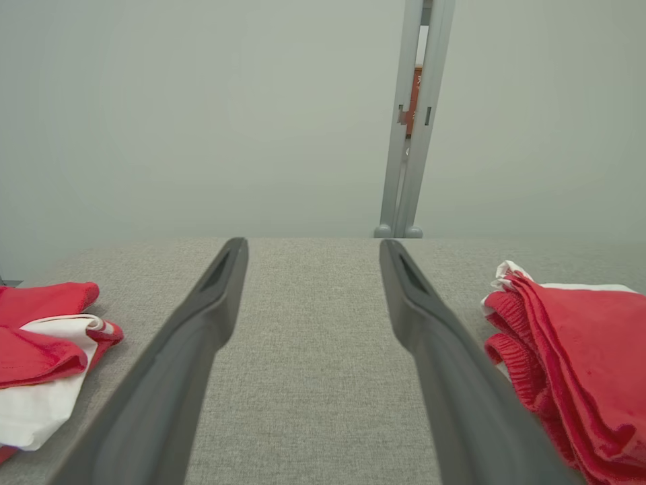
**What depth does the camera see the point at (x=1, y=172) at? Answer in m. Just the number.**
0.650

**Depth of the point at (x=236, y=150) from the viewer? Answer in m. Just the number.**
0.660

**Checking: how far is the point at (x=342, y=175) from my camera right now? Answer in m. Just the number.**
0.698

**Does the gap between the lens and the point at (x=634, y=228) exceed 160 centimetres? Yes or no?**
no

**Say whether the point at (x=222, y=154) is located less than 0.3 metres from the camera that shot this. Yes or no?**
no

